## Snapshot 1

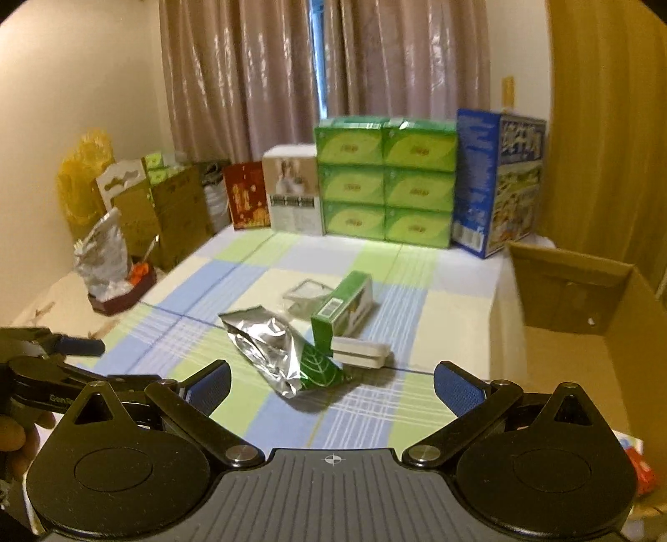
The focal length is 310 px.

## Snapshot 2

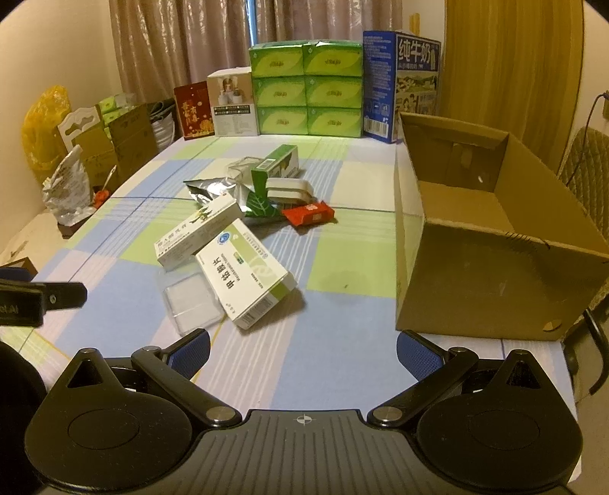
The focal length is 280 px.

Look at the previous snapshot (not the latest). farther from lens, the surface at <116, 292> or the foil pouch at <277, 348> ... the surface at <116, 292>
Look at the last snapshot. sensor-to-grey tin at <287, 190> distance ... 39.3 cm
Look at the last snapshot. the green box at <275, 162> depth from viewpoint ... 43.6 cm
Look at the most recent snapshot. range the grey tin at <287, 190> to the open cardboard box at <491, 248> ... 28.4 cm
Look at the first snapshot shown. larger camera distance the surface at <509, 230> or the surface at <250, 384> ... the surface at <509, 230>
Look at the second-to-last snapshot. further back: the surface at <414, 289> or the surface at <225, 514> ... the surface at <414, 289>
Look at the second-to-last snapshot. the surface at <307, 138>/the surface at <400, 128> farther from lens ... the surface at <307, 138>
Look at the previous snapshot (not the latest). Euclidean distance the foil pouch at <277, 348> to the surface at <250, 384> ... 5.6 cm
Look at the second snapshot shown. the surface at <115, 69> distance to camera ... 132.2 cm
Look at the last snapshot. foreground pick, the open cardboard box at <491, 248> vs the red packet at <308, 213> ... the open cardboard box
